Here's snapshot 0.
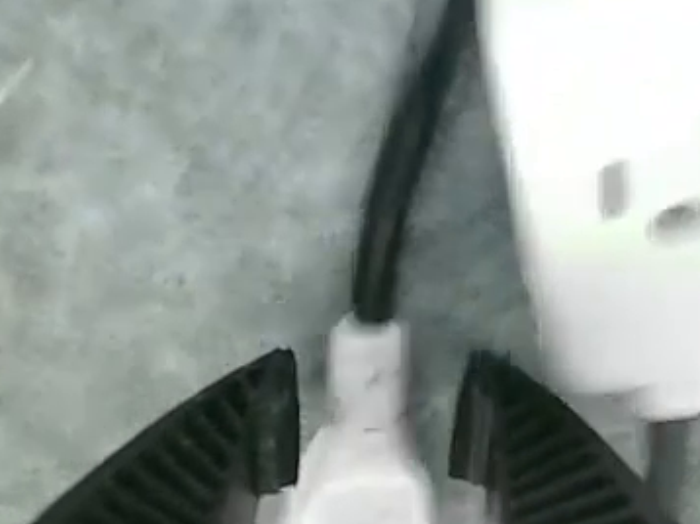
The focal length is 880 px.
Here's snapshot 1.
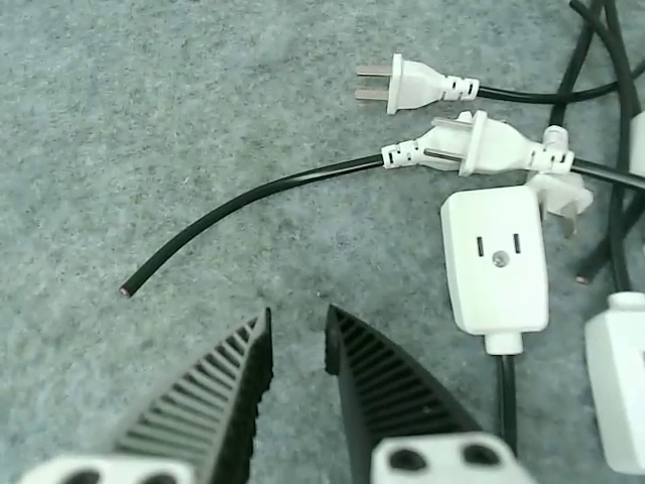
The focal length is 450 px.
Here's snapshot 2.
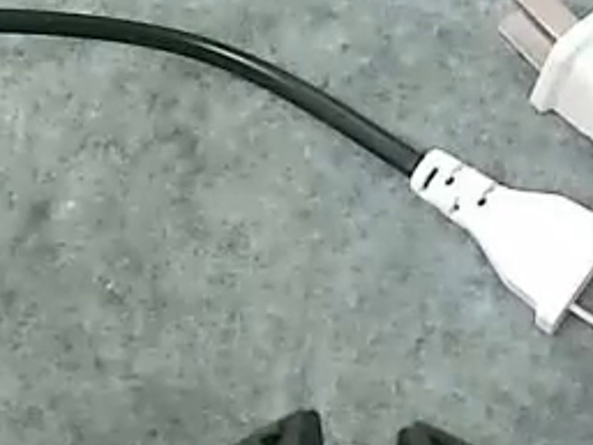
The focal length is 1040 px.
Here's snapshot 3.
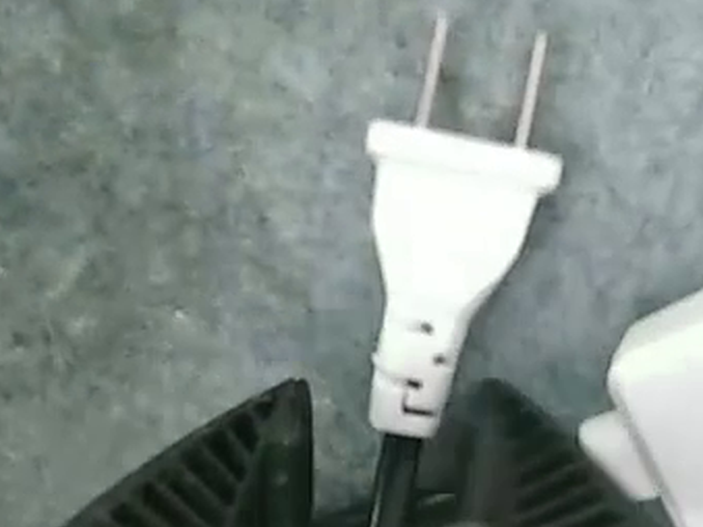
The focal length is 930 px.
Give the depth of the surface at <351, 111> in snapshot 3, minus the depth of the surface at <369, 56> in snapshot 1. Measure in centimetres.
-10.2 cm
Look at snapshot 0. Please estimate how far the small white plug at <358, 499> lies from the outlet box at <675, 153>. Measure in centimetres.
6.1 cm
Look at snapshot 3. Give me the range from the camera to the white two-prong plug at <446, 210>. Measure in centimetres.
11.5 cm
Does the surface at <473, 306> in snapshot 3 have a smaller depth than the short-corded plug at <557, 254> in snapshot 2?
Yep
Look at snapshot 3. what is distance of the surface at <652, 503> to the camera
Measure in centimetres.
12.7 cm
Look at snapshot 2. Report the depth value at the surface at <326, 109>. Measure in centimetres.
21.1 cm
